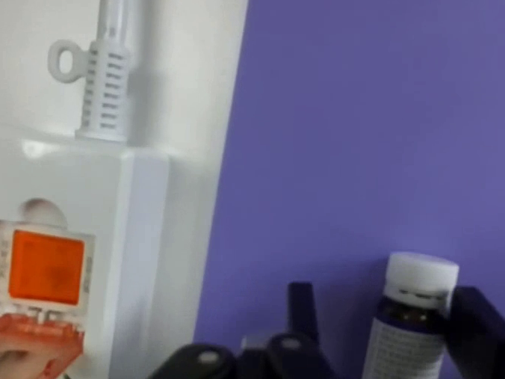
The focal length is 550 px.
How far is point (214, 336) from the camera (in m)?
0.199
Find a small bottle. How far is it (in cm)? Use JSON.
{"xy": [406, 343], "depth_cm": 17.1}
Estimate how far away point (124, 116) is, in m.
0.173
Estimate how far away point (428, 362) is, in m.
0.172
